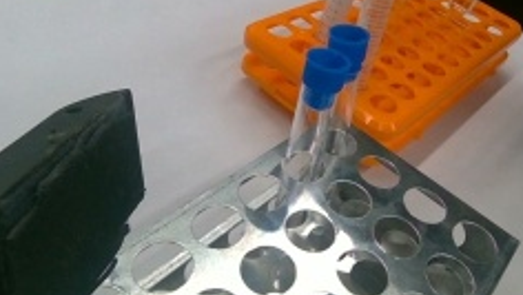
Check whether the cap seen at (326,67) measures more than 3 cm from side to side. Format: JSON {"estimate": false}
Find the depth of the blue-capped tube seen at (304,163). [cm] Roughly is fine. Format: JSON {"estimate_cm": 20}
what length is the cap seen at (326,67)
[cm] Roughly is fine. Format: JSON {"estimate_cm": 2}
